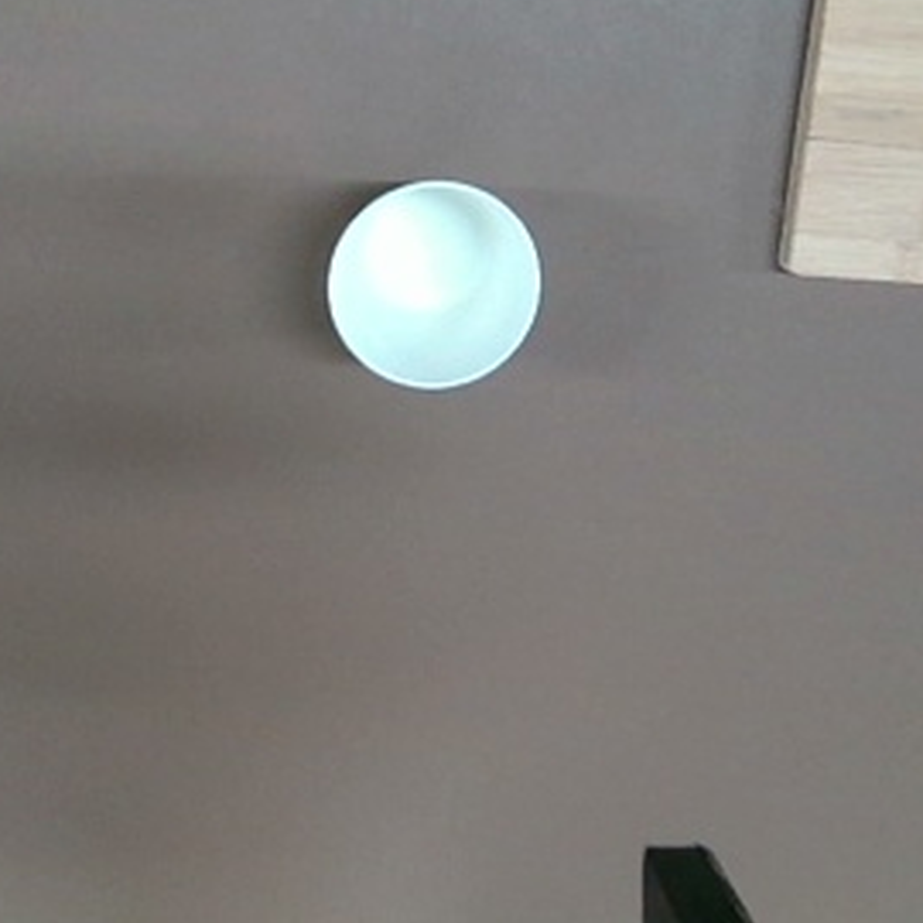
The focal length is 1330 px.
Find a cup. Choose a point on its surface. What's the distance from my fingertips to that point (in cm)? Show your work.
Where the fingertips would meet: at (251, 869), depth: about 16.4 cm
Cup: at (435, 282), depth: about 55.3 cm
Forward = object depth - fingertip depth = 55.3 - 16.4 = 38.9 cm
Right of the fingertips: about 5.1 cm
Down from the fingertips: about -10.4 cm
Straight-line distance = sqrt(forward^2 + right^2 + down^2) = sqrt(38.9^2 + 5.1^2 + (-10.4)^2) = 40.6 cm
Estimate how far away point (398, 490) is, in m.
0.586
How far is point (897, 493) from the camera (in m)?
0.579
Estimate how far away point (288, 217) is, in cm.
55.6
